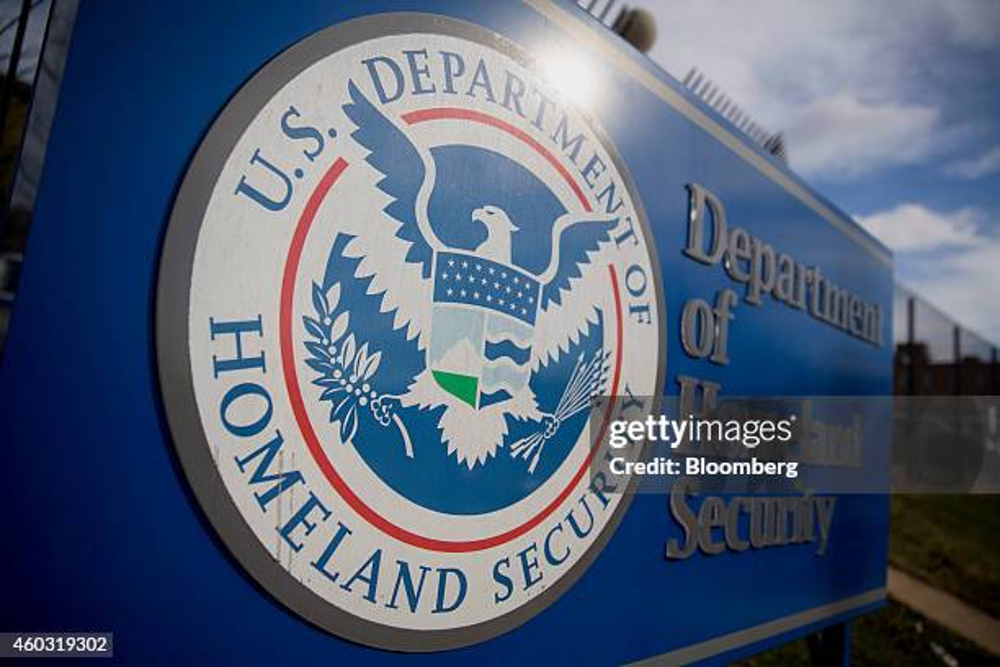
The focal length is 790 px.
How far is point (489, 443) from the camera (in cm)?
120.3
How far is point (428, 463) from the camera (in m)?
1.13
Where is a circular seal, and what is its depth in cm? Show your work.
Pixel: (407, 332)
Edges: (397, 18), (412, 646)
Span in pixels = sqrt((412 - 397)^2 + (646 - 18)^2) = 628 px
True span ≈ 89.0 cm
Depth = focal length * true span / span in pixels = 790 * 89.0 / 628 = 112.0 cm
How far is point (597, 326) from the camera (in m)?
1.36
